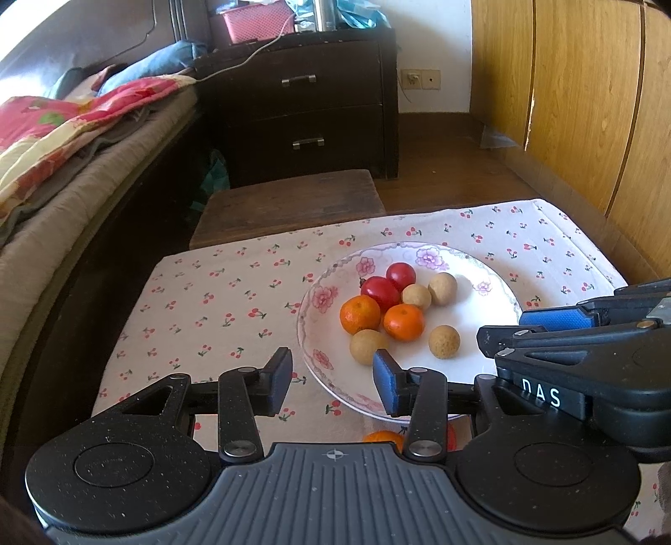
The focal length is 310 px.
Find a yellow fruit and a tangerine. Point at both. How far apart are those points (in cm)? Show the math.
Yellow fruit: pixel (367, 341), depth ≈ 23.4 cm
Tangerine: pixel (360, 313), depth ≈ 24.9 cm
Gap across the image ≈ 2.1 cm
Depth gap = 24.9 - 23.4 = 1.5 cm
Total distance = √(gap across the image² + depth gap²) = √(2.1² + 1.5²) = 2.6 cm
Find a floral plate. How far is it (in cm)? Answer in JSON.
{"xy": [485, 301], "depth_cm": 26.1}
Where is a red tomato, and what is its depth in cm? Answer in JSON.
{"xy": [401, 275], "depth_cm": 28.2}
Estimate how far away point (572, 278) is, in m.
0.28
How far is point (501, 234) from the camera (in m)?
0.35
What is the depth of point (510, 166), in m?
1.00
